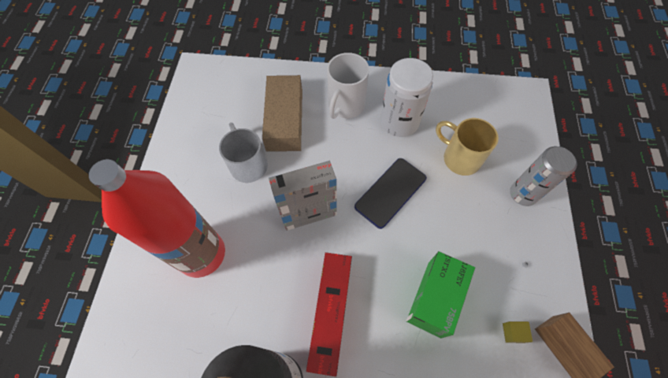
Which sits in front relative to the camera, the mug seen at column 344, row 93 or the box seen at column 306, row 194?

the box

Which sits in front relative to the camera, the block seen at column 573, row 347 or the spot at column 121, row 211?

the spot at column 121, row 211

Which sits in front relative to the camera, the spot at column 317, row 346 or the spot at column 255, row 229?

the spot at column 317, row 346

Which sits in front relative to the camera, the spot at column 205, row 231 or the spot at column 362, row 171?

the spot at column 205, row 231

